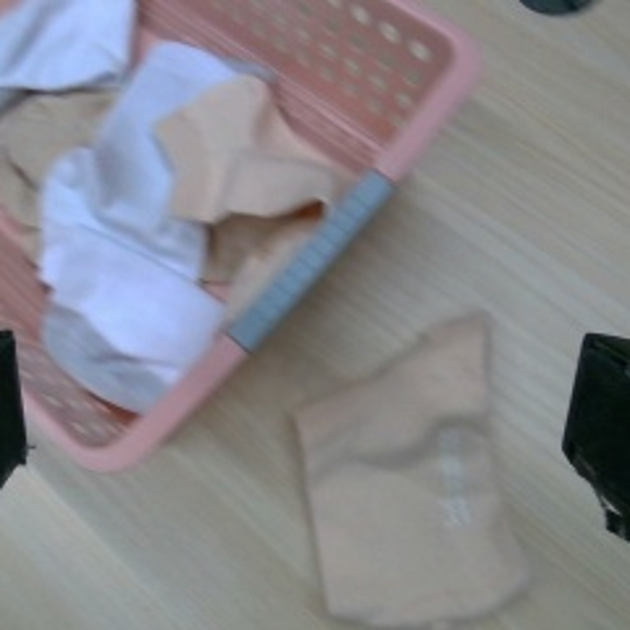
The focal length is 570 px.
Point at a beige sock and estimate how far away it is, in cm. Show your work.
Location: (421, 557)
Endpoints: (311, 494), (492, 464)
Size in the image = √((492 - 311)² + (494 - 464)²) = 183 px
Real size ≈ 8.1 cm
Distance from the camera = focal length × real size / size in the image = 570 × 8.1 / 183 = 25.2 cm
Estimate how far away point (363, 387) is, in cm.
26.4
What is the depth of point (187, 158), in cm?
27.1
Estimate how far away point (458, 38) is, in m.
0.213
